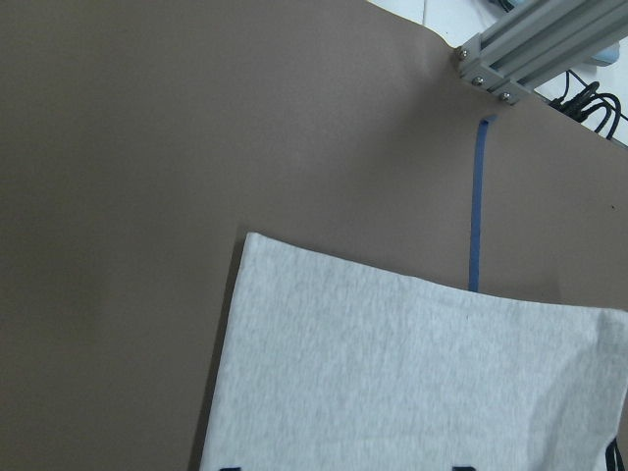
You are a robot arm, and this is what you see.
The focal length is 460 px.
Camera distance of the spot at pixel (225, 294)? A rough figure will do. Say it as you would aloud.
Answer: twenty-six centimetres
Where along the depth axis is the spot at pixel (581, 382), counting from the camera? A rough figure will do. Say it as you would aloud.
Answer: thirty-seven centimetres
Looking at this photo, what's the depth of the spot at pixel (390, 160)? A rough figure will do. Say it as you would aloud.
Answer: thirty-three centimetres
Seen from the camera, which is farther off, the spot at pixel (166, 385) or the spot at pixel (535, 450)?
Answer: the spot at pixel (535, 450)
